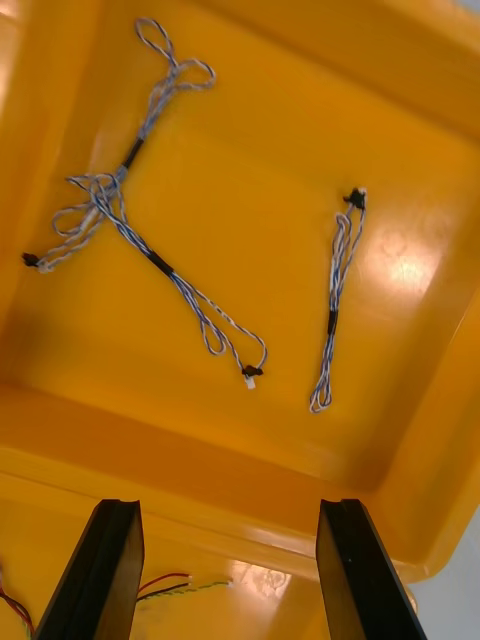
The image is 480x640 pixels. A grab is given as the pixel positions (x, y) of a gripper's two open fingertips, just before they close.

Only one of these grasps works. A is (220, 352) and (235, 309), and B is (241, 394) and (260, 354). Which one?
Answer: B

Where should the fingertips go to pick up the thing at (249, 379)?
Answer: [[230, 384], [274, 362]]

